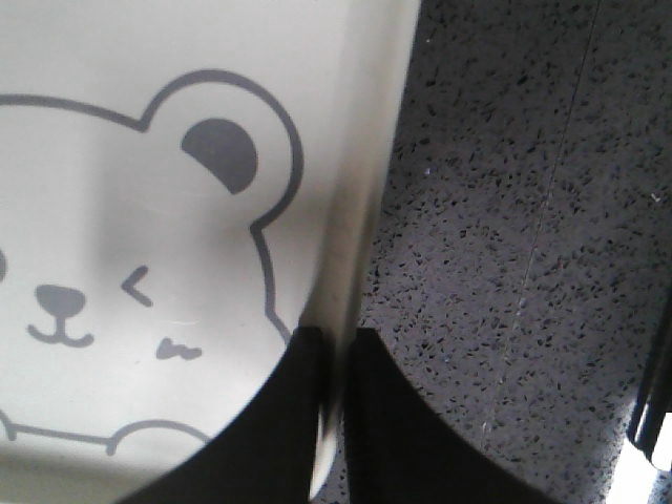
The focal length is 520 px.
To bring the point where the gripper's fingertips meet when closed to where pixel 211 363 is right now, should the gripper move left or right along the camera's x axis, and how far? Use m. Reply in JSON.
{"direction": "left", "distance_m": 0.032}

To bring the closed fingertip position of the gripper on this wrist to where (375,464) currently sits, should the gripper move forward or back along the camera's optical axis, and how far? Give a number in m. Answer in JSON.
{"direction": "back", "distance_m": 0.053}

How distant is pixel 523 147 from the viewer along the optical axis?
0.638 feet

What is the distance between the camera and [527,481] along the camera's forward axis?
216mm

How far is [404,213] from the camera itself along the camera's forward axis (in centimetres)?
19.9

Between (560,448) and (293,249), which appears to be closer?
(293,249)

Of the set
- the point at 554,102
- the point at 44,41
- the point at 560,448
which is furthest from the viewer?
the point at 560,448

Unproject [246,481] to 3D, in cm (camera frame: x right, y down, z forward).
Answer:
(-1.1, 2.9, 6.2)

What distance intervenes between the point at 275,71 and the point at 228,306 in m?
0.06

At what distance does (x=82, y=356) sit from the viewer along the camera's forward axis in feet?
0.44

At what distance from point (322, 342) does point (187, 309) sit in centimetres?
4.1

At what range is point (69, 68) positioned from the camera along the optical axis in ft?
0.39

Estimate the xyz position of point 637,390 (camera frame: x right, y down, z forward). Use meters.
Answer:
(0.119, 0.061, 0.207)

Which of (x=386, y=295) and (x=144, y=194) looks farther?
(x=386, y=295)

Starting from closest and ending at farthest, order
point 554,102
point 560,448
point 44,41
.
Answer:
point 44,41
point 554,102
point 560,448

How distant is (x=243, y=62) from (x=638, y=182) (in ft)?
0.51

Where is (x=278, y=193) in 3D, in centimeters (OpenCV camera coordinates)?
(-1.4, -1.0, 12.4)

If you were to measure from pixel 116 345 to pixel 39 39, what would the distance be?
74 mm

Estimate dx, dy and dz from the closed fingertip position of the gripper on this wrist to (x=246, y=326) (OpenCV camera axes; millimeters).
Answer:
(-23, -7, 11)

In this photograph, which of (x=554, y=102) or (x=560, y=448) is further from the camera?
(x=560, y=448)

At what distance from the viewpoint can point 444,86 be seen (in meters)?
0.19

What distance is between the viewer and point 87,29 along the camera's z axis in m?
0.12

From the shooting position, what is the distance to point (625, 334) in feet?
0.67

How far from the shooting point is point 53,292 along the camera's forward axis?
0.426 ft

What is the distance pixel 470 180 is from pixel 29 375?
0.15 meters

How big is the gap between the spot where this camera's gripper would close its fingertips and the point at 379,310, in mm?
86

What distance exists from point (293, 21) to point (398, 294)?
11.8cm
